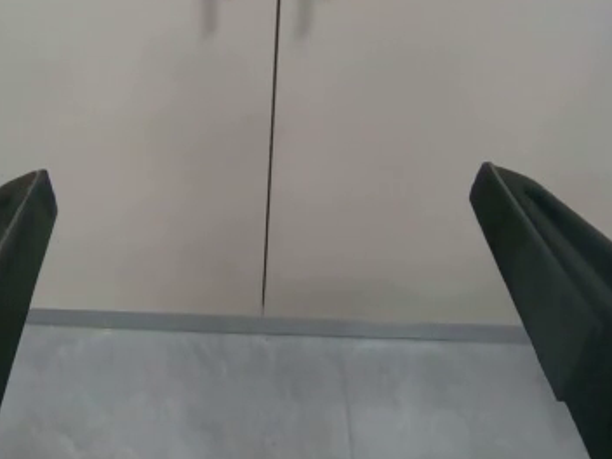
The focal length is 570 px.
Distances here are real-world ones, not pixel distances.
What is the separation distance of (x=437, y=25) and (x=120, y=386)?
22.92 inches

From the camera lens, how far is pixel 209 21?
401 millimetres

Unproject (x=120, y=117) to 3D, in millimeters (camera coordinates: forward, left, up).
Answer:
(451, 152, 92)

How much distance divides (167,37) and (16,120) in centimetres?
15.3

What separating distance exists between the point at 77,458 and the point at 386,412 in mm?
391

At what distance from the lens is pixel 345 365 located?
0.79m

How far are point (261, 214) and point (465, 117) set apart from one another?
0.19m

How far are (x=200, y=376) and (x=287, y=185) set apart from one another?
1.195ft

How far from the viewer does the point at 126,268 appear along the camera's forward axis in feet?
1.89

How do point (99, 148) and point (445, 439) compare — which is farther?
point (445, 439)

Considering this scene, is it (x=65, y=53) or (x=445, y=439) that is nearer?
(x=65, y=53)

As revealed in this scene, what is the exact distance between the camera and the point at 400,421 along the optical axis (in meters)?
0.75

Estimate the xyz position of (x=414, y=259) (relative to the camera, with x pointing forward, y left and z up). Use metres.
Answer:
(0.589, -0.106, -0.029)

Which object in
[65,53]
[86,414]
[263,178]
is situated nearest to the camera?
[65,53]

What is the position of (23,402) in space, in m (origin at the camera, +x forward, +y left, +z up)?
(0.703, 0.365, -0.225)

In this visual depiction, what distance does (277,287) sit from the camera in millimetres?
607

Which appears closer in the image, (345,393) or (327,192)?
(327,192)

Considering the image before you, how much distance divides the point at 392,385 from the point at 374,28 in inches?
20.01

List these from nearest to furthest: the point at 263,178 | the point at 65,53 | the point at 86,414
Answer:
the point at 65,53
the point at 263,178
the point at 86,414

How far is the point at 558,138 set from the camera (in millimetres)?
498

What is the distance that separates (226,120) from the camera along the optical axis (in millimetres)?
461

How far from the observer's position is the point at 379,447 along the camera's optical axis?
28.60 inches

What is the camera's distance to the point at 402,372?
79.4cm
